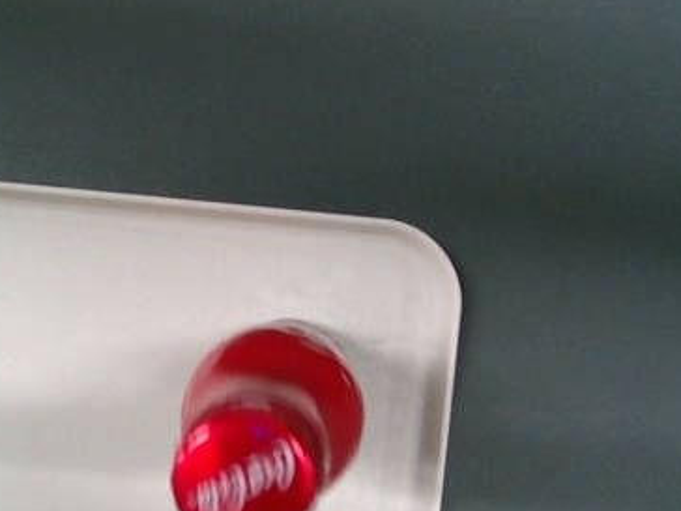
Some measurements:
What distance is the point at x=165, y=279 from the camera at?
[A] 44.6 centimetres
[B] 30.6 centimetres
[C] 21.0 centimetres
[B]
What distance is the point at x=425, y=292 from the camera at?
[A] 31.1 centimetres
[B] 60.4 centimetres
[A]
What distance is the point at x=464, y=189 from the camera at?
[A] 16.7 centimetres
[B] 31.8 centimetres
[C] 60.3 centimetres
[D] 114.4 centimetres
[B]
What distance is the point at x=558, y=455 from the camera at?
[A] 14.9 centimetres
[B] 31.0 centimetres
[B]
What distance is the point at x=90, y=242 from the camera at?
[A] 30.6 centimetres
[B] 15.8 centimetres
[A]
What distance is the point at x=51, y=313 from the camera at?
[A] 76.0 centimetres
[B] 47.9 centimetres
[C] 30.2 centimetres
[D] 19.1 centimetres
[C]
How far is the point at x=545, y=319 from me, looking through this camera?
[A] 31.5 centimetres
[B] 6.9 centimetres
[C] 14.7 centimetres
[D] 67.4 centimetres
[A]
